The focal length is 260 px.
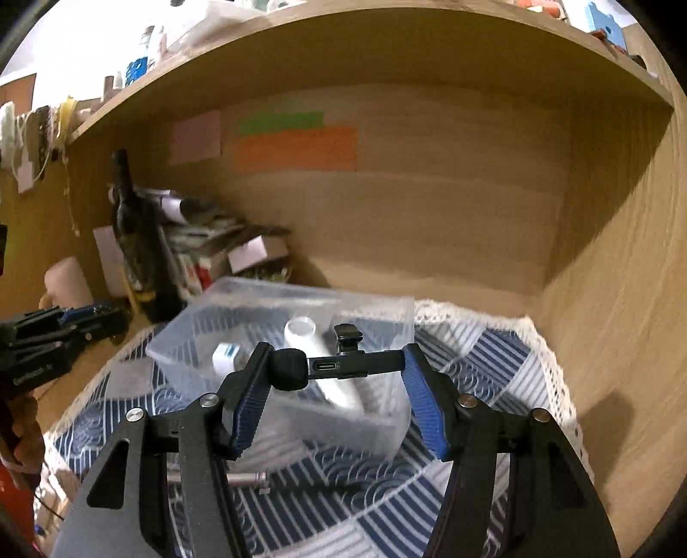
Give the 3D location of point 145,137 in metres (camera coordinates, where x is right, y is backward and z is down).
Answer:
(-0.425, -0.407, -0.329)

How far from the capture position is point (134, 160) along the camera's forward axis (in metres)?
0.43

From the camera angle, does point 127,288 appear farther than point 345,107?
Yes

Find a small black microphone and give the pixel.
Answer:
(326,365)

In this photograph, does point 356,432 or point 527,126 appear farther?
point 527,126

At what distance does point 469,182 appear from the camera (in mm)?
308

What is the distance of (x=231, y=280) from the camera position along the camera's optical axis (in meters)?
0.34

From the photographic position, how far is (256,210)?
0.43 metres

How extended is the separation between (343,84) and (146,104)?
0.40 metres

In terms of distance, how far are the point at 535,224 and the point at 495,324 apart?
15.9cm

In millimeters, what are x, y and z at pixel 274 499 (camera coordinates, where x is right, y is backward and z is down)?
(-52, -163, 181)

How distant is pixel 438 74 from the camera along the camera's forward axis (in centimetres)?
23.6

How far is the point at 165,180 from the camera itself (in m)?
0.45

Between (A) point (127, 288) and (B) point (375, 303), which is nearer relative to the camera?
(B) point (375, 303)

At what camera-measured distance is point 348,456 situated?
0.663 feet

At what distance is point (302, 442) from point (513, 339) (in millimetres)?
294

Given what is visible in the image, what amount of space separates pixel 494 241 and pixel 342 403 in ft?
0.99

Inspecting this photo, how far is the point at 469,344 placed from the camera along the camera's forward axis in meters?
0.31
